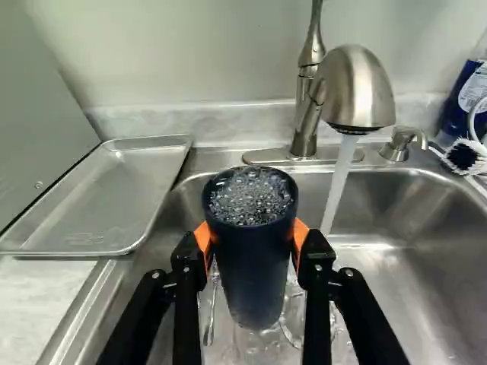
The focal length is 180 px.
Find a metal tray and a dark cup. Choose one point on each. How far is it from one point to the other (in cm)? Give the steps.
Metal tray: pixel (100, 212), depth ≈ 31.4 cm
Dark cup: pixel (249, 289), depth ≈ 13.6 cm
Gap across the image ≈ 26.1 cm
Depth gap = 31.4 - 13.6 = 17.8 cm
Distance = √(gap across the image² + depth gap²) = √(26.1² + 17.8²) = 31.6 cm
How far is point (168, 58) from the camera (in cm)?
37.2
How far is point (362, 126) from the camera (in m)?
0.124
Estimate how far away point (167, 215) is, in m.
0.318
